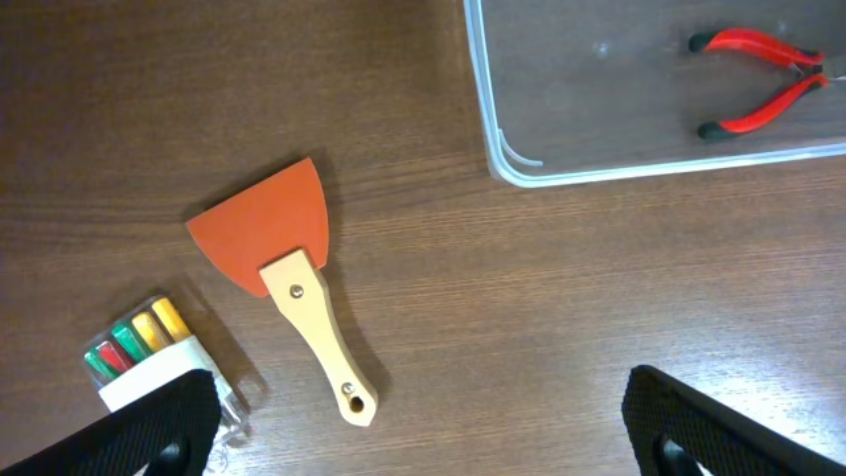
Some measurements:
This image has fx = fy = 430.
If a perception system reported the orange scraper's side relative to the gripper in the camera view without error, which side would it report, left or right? Left
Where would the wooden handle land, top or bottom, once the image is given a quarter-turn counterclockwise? Bottom
